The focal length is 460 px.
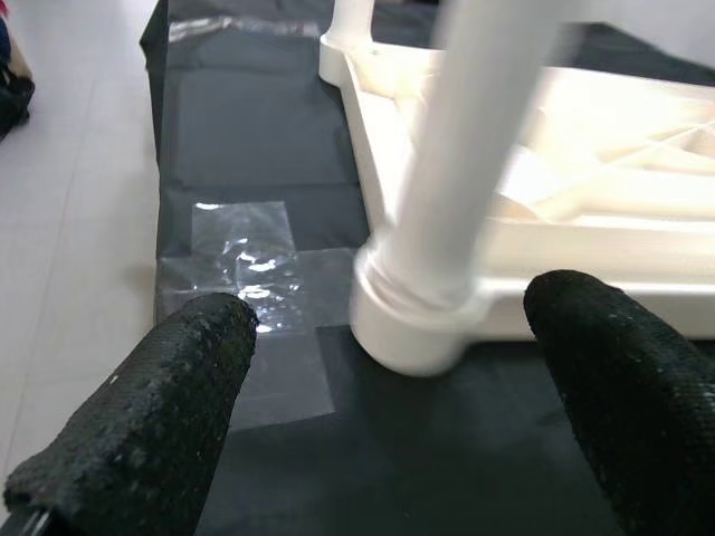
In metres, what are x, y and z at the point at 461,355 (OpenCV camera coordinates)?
(0.047, 0.042, 0.208)

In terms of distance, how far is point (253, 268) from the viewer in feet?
0.773

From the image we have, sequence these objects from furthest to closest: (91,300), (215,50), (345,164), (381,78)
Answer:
(91,300)
(215,50)
(381,78)
(345,164)

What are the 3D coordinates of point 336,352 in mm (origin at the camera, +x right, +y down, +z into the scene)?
(-10, 39, 203)

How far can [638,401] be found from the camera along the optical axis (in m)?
0.067

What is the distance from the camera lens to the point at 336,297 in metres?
0.227

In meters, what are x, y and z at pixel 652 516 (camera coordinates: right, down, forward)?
(0.041, 0.035, 0.063)

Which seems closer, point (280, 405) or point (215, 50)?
point (280, 405)

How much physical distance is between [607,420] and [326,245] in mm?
193

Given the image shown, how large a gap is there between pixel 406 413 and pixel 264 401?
0.058 metres

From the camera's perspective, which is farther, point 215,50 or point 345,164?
point 215,50

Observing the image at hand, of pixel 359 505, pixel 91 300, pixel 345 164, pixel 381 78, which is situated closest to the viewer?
pixel 359 505

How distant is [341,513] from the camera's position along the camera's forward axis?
6.15 inches

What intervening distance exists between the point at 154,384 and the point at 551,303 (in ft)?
0.245

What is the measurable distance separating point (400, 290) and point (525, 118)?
0.252 feet

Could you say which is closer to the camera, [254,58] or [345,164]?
[345,164]

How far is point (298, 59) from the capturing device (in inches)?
17.34

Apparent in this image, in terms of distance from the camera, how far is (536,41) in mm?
118

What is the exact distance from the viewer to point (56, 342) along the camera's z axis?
0.952m

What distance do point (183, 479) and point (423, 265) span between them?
0.119 metres

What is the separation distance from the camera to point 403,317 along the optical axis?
180 mm

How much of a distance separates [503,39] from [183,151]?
248 millimetres

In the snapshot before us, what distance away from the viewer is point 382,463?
16.9 centimetres
